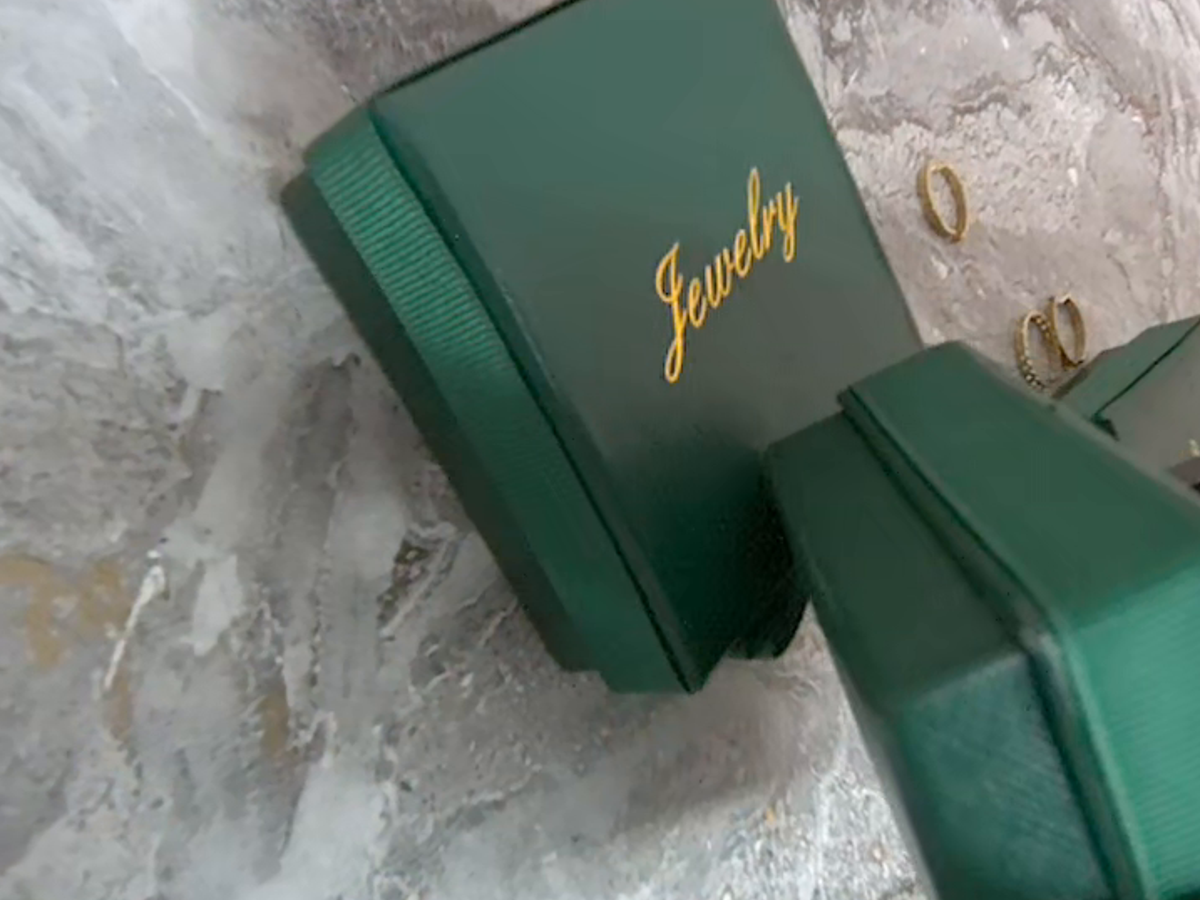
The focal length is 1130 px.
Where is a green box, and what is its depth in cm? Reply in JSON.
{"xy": [586, 223], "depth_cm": 15.1}
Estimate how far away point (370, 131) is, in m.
0.13
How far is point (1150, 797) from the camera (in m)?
0.10
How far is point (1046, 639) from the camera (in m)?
0.10
